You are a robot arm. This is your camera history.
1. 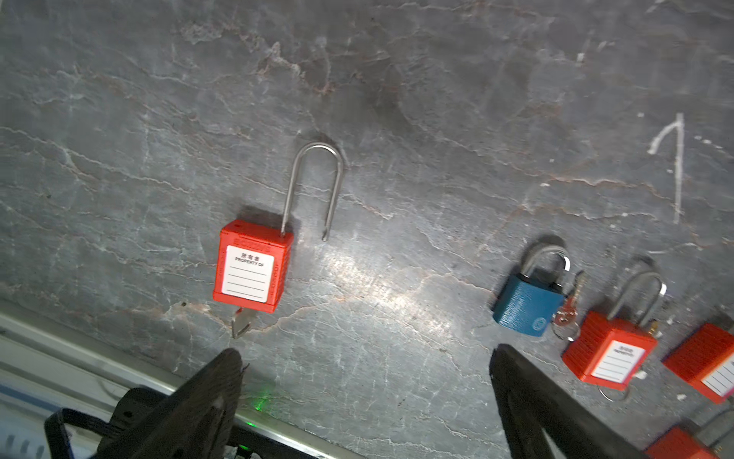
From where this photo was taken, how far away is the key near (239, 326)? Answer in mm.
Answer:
170
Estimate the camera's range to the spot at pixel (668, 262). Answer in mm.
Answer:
187
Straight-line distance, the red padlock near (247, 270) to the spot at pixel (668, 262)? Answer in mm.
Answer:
293
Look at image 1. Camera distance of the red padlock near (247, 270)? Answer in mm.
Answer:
155
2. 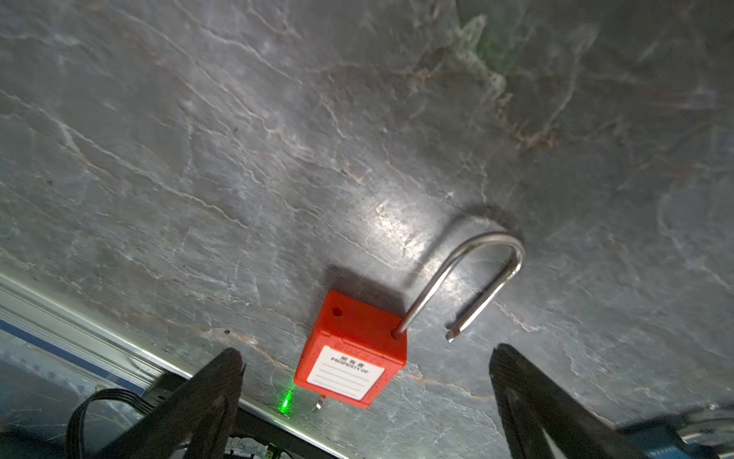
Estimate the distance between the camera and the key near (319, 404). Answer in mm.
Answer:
179
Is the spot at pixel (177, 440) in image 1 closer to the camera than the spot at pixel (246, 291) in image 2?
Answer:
Yes.
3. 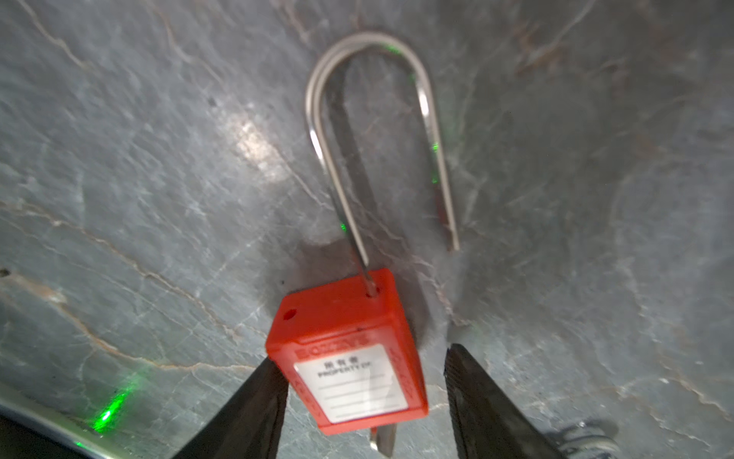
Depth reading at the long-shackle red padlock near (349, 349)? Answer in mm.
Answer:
71
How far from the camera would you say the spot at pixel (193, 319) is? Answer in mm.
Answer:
94
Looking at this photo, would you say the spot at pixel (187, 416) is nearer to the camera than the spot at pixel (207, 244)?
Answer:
No.
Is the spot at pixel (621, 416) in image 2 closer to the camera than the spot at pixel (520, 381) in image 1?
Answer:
No.
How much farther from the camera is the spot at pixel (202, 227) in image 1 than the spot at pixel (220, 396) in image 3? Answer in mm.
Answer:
52
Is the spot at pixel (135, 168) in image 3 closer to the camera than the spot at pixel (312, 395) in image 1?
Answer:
Yes.
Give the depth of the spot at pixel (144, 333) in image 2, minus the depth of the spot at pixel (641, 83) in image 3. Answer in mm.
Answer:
102
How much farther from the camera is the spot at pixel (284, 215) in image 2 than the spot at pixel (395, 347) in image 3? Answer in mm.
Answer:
27
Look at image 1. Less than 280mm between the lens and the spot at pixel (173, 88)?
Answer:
Yes.
